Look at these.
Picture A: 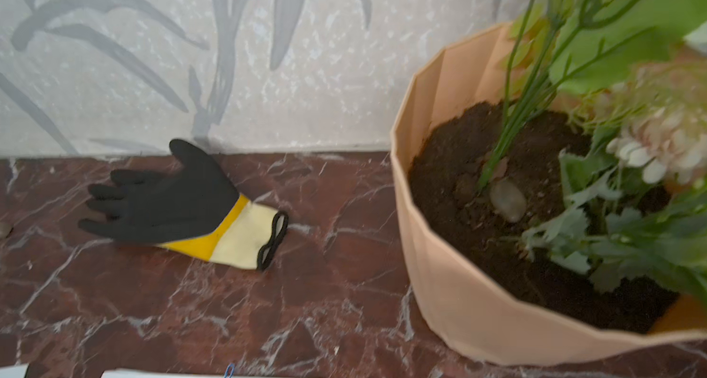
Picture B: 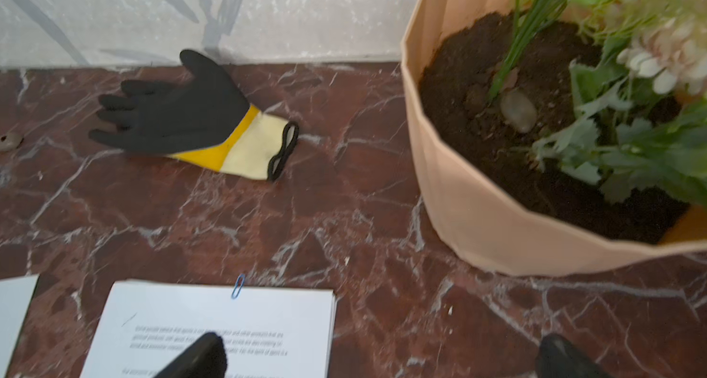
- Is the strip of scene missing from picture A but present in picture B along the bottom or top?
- bottom
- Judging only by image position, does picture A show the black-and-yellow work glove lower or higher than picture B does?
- lower
